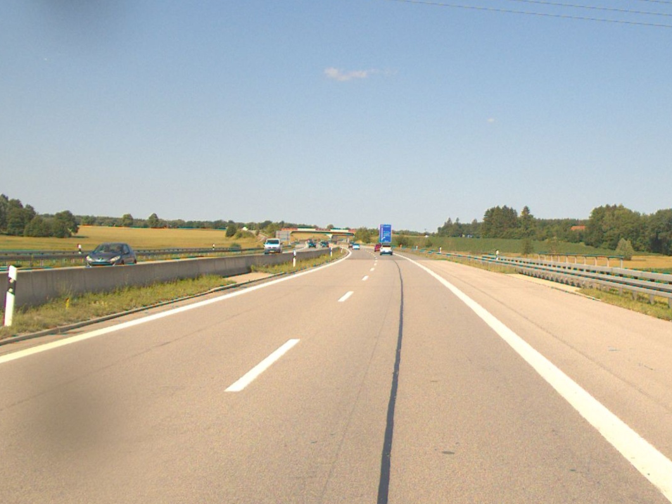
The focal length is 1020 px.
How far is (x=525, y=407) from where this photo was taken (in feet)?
31.7

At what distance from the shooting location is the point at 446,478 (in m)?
6.68

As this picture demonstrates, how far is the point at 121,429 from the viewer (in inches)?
347

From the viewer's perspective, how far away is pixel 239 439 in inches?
325

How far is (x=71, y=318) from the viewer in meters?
20.9

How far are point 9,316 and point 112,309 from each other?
5.05m

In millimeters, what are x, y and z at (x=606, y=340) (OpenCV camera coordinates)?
(4438, 1404, 16471)

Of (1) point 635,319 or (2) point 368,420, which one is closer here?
(2) point 368,420

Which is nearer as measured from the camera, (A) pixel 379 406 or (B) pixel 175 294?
(A) pixel 379 406

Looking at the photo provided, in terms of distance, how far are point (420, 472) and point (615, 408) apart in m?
3.35

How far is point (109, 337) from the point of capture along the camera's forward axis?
17.6 meters

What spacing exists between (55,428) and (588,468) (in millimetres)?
4493

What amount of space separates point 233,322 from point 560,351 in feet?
27.0

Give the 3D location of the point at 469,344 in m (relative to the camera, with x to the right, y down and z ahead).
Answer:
(2.10, 1.38, 15.97)

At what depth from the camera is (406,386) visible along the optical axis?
36.8 feet

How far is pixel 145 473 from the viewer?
708 cm

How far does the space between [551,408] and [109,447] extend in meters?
4.14

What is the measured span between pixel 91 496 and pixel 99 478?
51cm

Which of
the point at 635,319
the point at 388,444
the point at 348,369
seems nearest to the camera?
the point at 388,444

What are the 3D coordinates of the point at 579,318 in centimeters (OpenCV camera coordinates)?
(521, 136, 2155)

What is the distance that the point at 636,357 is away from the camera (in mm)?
13978

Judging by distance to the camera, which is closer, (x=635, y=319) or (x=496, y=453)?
(x=496, y=453)

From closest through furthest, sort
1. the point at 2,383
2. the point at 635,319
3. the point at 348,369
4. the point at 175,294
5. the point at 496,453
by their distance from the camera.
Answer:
1. the point at 496,453
2. the point at 2,383
3. the point at 348,369
4. the point at 635,319
5. the point at 175,294
